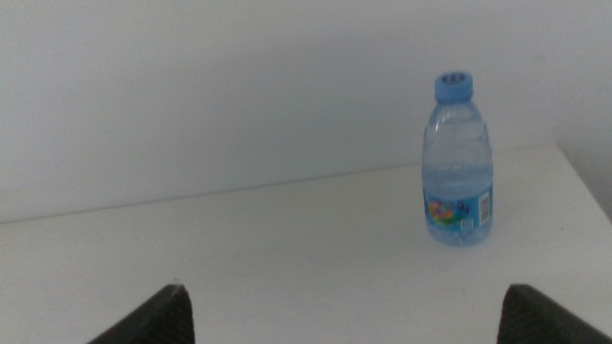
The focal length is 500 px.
I'd like to know the width of the blue cap at pixel (454,82). (in mm) Answer in JSON.
=> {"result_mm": 30}
Width across the bottle at pixel (456,165), please. (in mm) Answer in JSON.
=> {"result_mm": 61}
How long is the bottle at pixel (456,165)? (in mm) Answer in JSON.
=> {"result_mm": 165}
Estimate depth: the blue cap at pixel (454,82). (in mm) Answer in JSON.
=> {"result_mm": 428}
